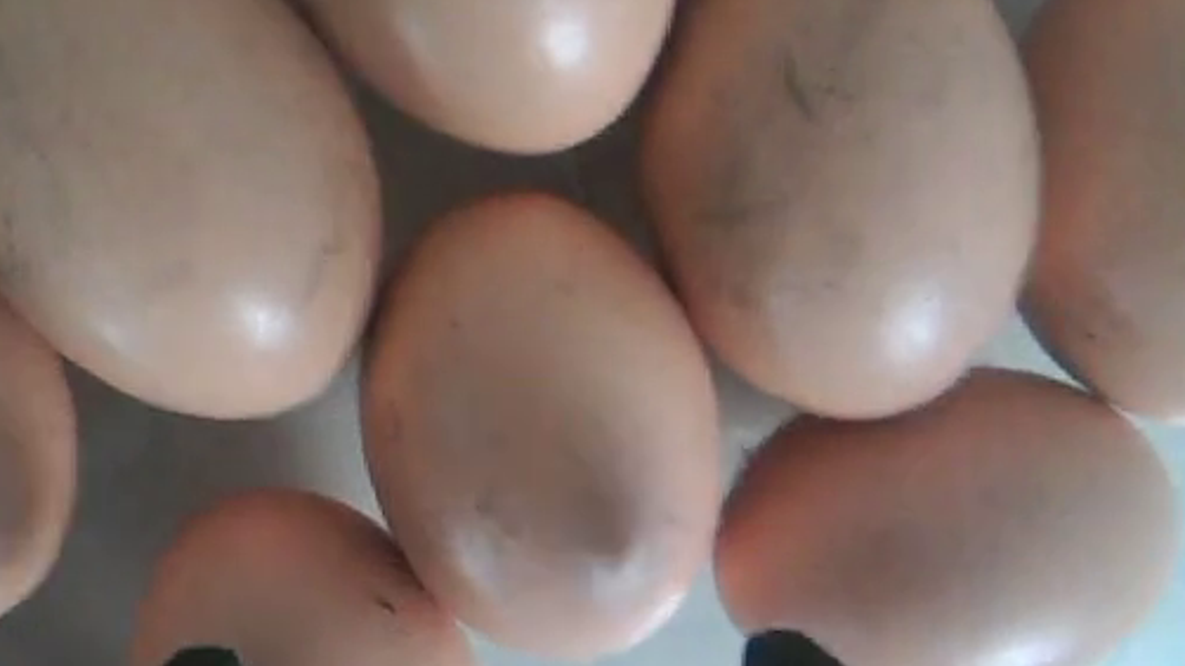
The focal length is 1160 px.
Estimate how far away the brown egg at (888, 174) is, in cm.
12.3
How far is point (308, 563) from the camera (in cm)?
13.5
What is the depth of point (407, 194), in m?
0.154
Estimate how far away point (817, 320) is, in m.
0.125
